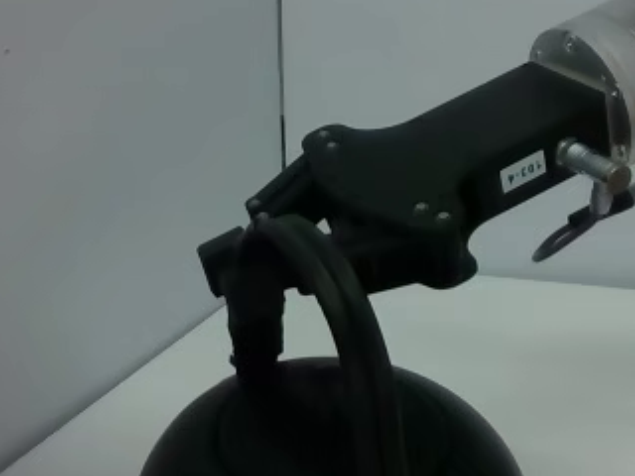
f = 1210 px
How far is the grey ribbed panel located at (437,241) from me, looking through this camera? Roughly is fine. There isn't a grey ribbed panel in this view.
How far into the scene is the pale wall panel located at (68,110), counting from the camera? Roughly is fine. About 65cm
